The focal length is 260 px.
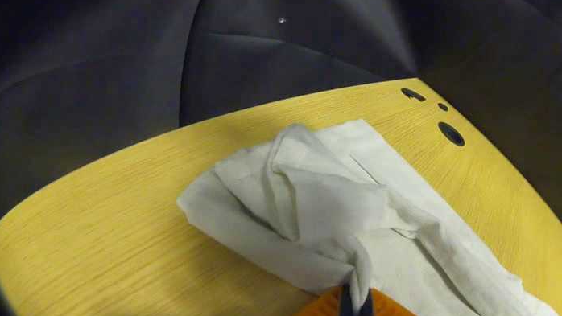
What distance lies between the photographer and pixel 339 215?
0.461ft

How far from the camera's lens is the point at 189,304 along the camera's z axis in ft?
0.33

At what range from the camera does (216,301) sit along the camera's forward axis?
10.4 cm

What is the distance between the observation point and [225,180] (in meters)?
0.15

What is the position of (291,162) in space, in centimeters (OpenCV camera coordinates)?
(0.7, 0.3, 16.4)

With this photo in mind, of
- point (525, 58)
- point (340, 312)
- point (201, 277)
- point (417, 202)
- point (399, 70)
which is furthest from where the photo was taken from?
point (399, 70)

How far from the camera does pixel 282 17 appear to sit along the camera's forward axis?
17.00 inches

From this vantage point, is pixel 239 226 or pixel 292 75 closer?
pixel 239 226

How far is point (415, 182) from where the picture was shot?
20.3 centimetres

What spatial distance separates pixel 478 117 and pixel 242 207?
479 millimetres

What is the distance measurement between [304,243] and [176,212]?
0.07 meters

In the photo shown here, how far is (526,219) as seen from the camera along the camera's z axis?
8.87 inches

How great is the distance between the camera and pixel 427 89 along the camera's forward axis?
17.30 inches

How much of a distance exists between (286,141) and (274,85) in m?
0.39

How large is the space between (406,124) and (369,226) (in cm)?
20.1

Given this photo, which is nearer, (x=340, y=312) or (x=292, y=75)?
(x=340, y=312)

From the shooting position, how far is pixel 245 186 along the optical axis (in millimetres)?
145

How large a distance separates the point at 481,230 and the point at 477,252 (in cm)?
4.5

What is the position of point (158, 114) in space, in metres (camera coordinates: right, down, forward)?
(-0.258, -0.103, 0.483)

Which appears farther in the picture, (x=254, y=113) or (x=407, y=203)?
(x=254, y=113)

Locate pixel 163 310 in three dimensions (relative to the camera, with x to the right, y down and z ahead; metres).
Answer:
(-0.063, 0.076, 0.093)

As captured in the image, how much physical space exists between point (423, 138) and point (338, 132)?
133mm

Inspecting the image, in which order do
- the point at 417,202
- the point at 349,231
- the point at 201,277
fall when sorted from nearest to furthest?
1. the point at 201,277
2. the point at 349,231
3. the point at 417,202
